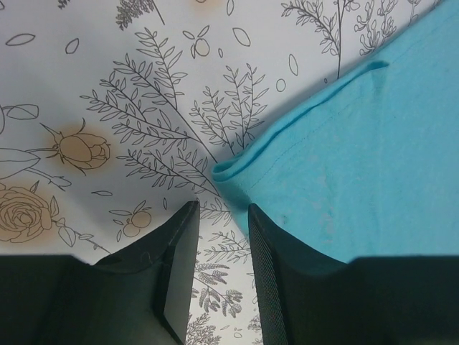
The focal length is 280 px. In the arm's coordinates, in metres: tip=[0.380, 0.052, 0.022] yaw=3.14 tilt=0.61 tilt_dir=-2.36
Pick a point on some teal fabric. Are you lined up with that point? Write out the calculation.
Teal fabric: pixel (354, 172)
Going straight down, the gripper lands at: (214, 201)
Gap right in the image ~ 0.101 m
Gap up in the image ~ -0.001 m
Image right, in the arm's axes = (cos(yaw), sin(yaw)) = (cos(3.14), sin(3.14)) = (-1.000, 0.002)
Image up, in the arm's axes = (-sin(yaw), cos(yaw)) = (-0.002, -1.000)
Move = gap right * image right + gap up * image up = 0.101 * (-1.000, 0.002) + (-0.001) * (-0.002, -1.000) = (-0.101, 0.001) m
Target = tip + move = (0.380, 0.052) + (-0.101, 0.001) = (0.279, 0.053) m
Length of the move = sqrt((-0.101)**2 + 0.001**2) = 0.101 m
Lined up (within 0.02 m)? 0.101 >= 0.02, so no
